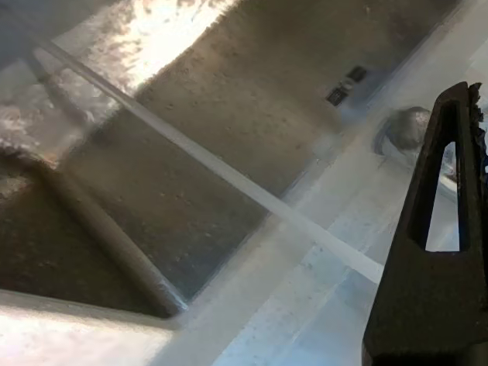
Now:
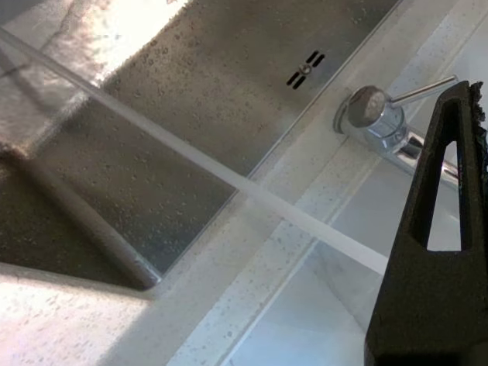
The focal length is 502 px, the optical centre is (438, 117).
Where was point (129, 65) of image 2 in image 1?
[164, 74]
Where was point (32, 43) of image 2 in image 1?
[67, 49]
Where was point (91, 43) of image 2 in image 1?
[125, 49]
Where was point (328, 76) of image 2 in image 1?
[369, 94]
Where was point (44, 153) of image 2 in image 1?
[71, 165]
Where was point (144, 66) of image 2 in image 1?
[178, 75]
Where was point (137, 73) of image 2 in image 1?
[171, 83]
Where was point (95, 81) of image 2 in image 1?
[127, 90]
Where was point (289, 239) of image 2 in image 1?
[320, 265]
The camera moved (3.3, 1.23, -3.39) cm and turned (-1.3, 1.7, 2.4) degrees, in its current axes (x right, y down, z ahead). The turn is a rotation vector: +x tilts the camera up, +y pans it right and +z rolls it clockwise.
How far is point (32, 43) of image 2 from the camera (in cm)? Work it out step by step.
In image 1: (67, 49)
Lens distortion: small
Without the rotation = (67, 49) rotated by (1.3, -1.7, -2.4) degrees = (39, 52)
Disparity in y = 52 - 43 = 9 px, too small to triangulate
Estimated depth ≈ 45.5 cm
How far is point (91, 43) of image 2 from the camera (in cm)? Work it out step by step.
In image 1: (125, 49)
Lens distortion: small
Without the rotation = (125, 49) rotated by (1.3, -1.7, -2.4) degrees = (100, 50)
Disparity in x = 100 - 91 = 9 px, too small to triangulate
Estimated depth ≈ 49.5 cm
